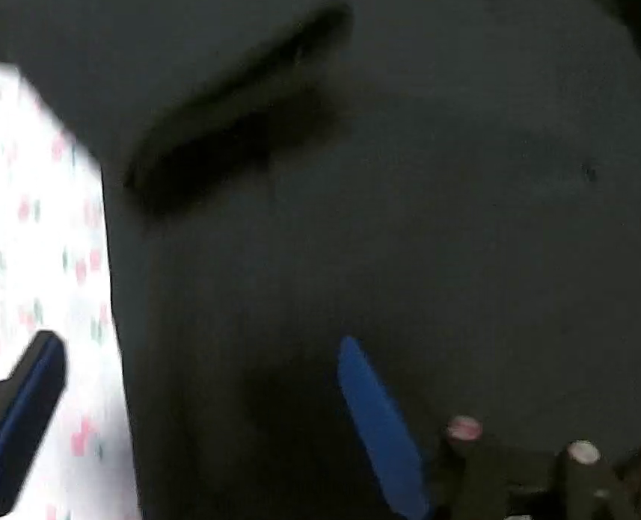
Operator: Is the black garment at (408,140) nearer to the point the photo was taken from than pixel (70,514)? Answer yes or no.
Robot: no
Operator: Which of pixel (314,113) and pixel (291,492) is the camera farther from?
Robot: I'd go with pixel (314,113).
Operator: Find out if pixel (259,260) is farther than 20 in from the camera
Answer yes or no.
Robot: no
